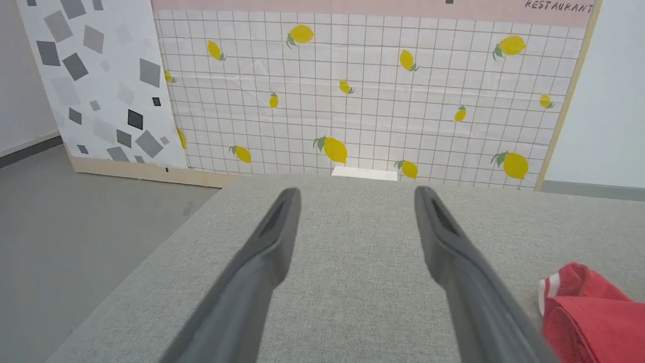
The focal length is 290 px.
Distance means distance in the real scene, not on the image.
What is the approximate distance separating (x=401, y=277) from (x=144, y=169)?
1253 mm

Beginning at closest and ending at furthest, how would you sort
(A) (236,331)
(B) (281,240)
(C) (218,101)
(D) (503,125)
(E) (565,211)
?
(A) (236,331), (B) (281,240), (E) (565,211), (D) (503,125), (C) (218,101)

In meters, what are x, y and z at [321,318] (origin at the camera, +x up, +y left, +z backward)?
(-0.117, 0.001, -0.249)

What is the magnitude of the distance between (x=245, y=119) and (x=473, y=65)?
0.734 metres

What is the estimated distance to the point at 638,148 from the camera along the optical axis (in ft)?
2.999

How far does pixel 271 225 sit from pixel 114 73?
1.238 meters

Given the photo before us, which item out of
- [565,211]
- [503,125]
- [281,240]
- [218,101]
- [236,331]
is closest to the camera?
[236,331]

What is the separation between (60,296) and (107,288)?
115mm

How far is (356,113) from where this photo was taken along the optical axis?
913 mm

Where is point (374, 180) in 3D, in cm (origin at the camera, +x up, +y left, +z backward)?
(0.2, -8.9, -48.8)

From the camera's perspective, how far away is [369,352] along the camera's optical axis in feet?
0.720

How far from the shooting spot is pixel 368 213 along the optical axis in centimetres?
37.6

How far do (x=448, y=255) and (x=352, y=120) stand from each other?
87.9 centimetres

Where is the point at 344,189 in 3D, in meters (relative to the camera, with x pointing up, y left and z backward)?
(-0.012, -0.034, -0.446)

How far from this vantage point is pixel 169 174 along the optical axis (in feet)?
3.952

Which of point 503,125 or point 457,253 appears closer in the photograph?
point 457,253

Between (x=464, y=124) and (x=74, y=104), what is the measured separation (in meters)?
1.421

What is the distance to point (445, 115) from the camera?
85.7cm

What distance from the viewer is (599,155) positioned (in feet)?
3.140

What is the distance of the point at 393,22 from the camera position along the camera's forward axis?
0.774 meters

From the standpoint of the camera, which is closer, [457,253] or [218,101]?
[457,253]

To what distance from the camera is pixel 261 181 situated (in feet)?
1.617

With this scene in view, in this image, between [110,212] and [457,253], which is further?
[110,212]
